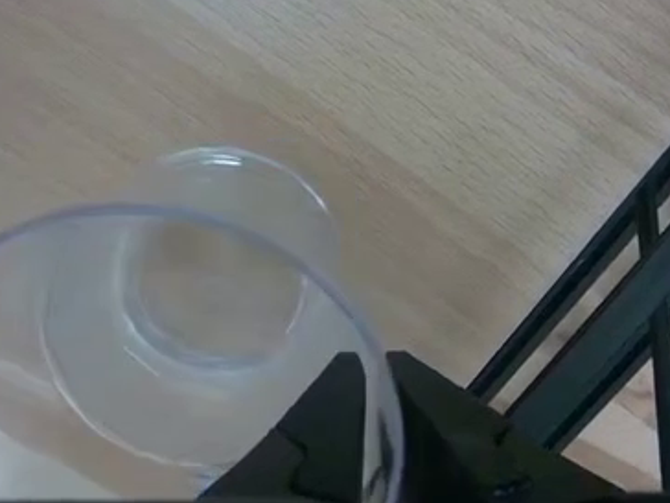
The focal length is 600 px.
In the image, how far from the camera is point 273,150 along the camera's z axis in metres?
0.153

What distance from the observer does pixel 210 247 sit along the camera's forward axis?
15.9 centimetres

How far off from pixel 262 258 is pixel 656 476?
309 mm

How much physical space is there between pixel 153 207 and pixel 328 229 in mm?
46

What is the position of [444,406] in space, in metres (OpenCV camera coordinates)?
(0.015, 0.021, 0.081)

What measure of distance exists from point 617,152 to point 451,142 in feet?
0.142

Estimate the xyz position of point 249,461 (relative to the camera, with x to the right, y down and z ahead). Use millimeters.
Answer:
(-9, 23, 63)

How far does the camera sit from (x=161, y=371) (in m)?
0.168

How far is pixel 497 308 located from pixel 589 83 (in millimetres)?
63

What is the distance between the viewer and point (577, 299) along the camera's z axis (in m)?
0.316

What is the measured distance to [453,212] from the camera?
16.0cm

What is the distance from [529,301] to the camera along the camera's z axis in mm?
168

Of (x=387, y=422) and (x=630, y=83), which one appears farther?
(x=630, y=83)

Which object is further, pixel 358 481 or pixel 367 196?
pixel 367 196

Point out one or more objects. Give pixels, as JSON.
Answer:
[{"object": "clear cup", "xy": [129, 321]}]

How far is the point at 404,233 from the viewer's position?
0.527ft

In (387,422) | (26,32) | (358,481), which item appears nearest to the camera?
(358,481)

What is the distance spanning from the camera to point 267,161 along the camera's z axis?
0.153 m
